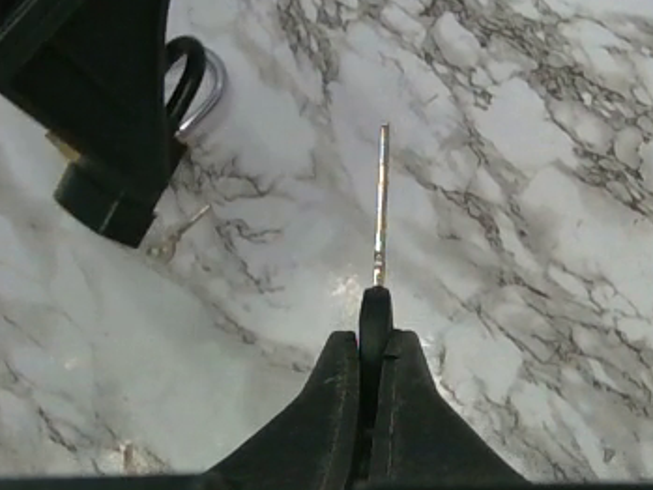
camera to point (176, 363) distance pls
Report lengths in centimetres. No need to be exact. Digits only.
38

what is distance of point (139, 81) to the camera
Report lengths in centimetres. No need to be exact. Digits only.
27

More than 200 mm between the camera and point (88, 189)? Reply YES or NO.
YES

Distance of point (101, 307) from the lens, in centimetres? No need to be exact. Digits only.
40

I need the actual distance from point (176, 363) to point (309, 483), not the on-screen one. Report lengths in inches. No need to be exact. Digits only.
12

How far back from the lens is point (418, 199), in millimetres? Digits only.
394

